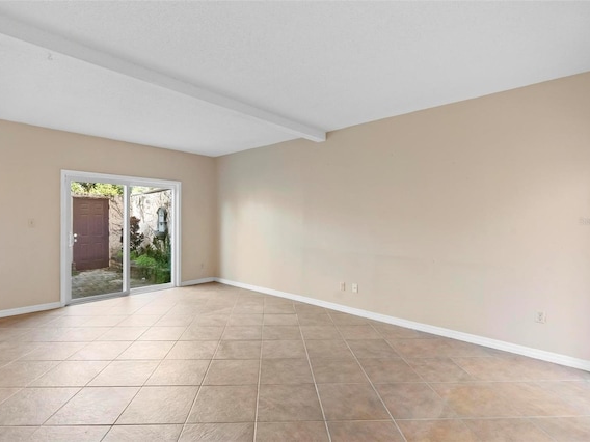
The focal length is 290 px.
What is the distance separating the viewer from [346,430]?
6.22 ft

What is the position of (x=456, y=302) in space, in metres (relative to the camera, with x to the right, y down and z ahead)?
(1.87, 0.94, 3.43)

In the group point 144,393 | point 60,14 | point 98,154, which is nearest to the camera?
point 60,14

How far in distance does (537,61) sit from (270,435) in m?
3.63

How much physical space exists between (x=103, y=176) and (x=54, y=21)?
324 centimetres

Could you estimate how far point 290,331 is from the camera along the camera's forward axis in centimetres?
353

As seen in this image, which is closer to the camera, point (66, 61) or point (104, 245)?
point (66, 61)

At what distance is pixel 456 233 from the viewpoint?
3435 mm

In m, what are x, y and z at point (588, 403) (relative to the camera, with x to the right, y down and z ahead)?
(2.19, 1.37, 2.26)

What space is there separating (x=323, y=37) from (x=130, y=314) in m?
4.15

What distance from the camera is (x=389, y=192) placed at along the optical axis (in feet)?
12.9

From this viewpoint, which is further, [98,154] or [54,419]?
[98,154]

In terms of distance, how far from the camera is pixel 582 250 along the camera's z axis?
2.77 metres

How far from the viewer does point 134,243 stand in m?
5.23

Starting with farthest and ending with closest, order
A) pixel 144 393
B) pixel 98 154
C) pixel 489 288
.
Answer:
1. pixel 98 154
2. pixel 489 288
3. pixel 144 393

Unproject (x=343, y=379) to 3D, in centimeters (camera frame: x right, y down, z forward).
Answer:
(41, 136, 250)

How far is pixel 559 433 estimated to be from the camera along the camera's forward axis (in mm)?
1936

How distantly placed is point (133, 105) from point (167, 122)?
0.67 meters

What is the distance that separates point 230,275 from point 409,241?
3718 millimetres

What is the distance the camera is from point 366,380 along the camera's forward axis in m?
2.49

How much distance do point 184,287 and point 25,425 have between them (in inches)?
150

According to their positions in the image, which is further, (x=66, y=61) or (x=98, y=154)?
(x=98, y=154)

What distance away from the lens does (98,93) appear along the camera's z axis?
9.93 ft
